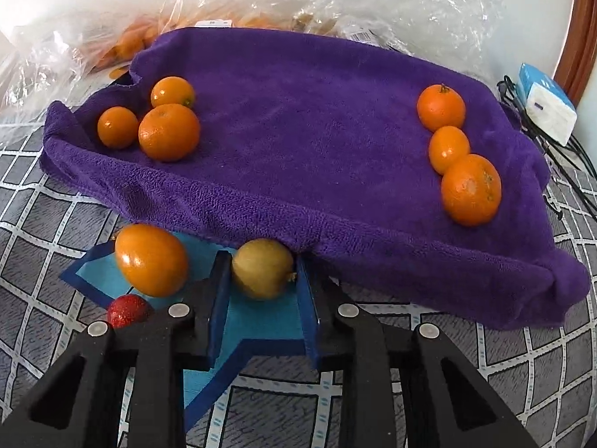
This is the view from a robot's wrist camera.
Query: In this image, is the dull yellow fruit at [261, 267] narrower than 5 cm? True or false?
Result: True.
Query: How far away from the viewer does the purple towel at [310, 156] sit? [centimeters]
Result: 16.7
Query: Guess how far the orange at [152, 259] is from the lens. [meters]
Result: 0.104
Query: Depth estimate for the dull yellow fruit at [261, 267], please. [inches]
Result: 4.1
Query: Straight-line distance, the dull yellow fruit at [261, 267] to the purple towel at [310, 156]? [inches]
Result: 3.4
